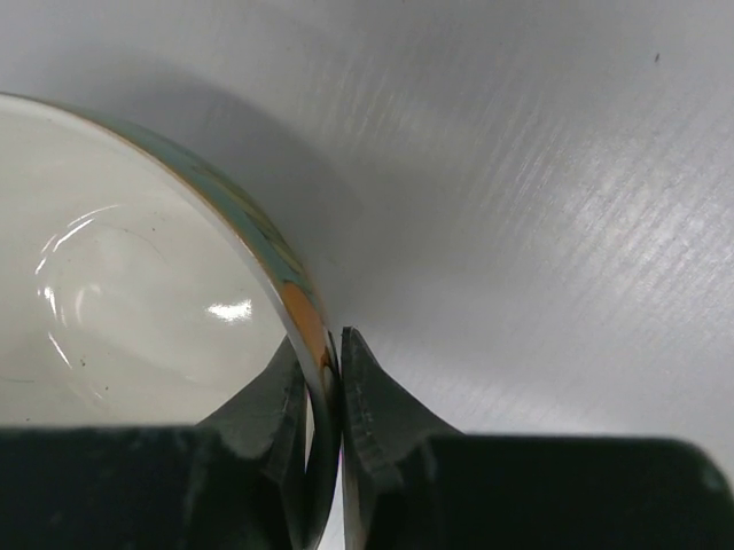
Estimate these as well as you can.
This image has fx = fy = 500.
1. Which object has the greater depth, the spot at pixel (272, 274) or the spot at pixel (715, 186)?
The spot at pixel (715, 186)
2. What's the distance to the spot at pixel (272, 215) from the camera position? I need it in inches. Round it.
7 inches
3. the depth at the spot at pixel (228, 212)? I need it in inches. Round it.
4 inches
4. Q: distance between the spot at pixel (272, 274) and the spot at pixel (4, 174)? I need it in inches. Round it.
5 inches
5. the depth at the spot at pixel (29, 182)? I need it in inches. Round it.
6 inches
